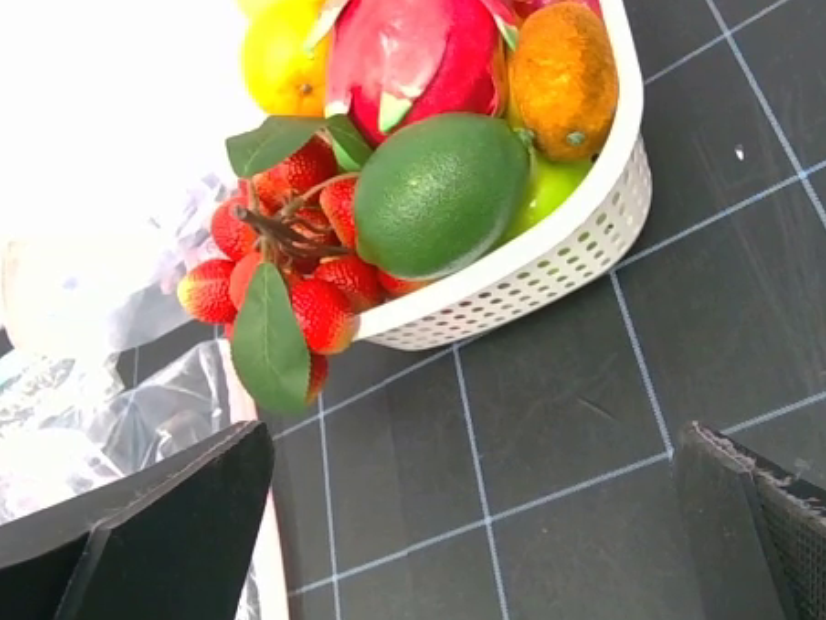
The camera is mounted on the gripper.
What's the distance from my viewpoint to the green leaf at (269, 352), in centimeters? 33.5 centimeters
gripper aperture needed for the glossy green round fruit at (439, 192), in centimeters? 7.3 centimeters
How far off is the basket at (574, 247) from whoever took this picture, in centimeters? 33.9 centimeters
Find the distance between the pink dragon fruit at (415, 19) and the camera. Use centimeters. 32.1 centimeters
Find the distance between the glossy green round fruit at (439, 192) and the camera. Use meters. 0.291 meters
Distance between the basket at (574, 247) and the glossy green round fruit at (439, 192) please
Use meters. 0.079 meters
